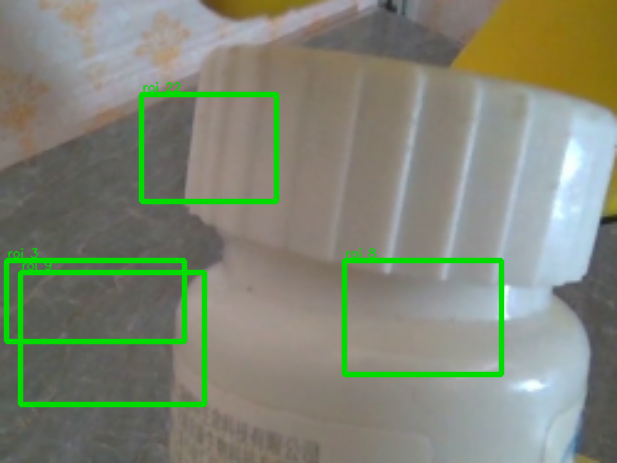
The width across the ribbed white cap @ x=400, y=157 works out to 18 mm.
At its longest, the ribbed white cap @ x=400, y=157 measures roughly 44 mm.
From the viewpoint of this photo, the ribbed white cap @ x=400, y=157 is 52 mm away.
